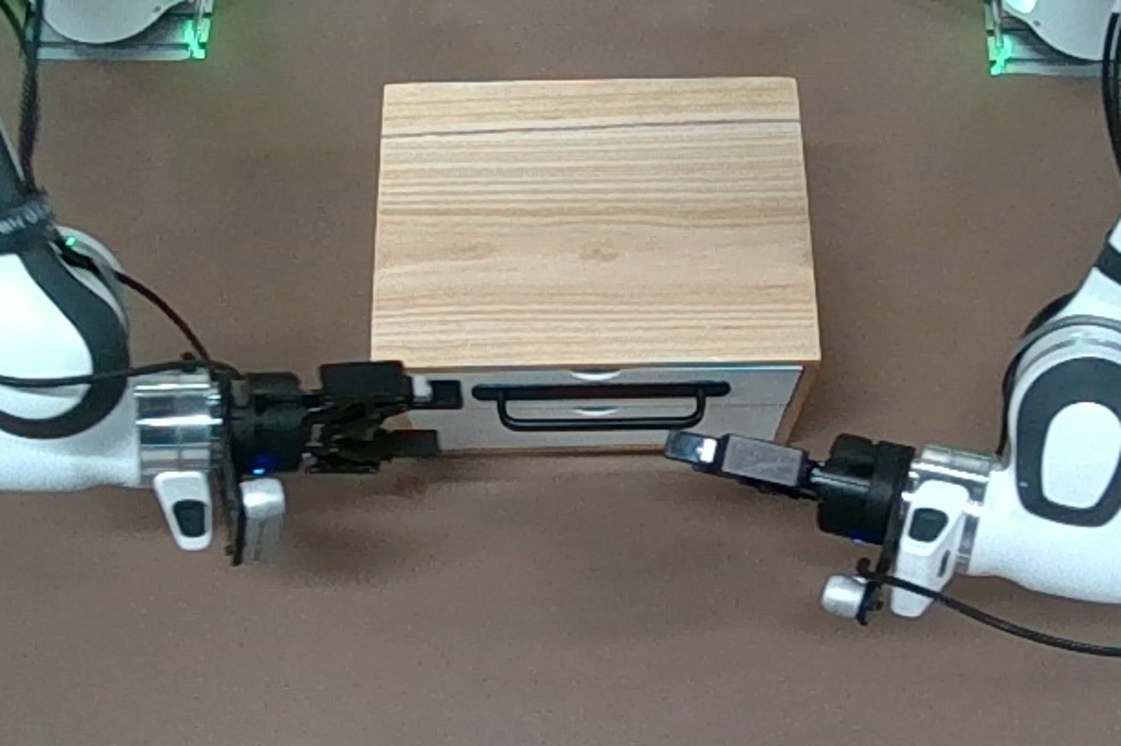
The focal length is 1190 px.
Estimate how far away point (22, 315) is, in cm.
66.6
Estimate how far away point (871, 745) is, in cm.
103.2
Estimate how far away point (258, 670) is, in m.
1.055
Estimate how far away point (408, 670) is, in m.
1.059
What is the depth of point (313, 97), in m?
1.246
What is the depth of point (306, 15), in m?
1.281
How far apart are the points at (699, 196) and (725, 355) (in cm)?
13.9
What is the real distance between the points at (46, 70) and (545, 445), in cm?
68.5
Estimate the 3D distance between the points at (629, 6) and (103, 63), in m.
0.563
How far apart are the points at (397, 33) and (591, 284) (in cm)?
50.3
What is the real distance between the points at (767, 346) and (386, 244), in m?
0.312
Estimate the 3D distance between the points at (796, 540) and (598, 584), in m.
0.186
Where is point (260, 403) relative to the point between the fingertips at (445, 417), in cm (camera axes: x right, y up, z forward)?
-12.0, 0.7, -8.3
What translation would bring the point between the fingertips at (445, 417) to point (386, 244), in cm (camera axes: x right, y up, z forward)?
-5.0, 14.0, 3.2
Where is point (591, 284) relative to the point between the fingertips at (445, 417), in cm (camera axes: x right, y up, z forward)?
11.3, 10.6, 1.8
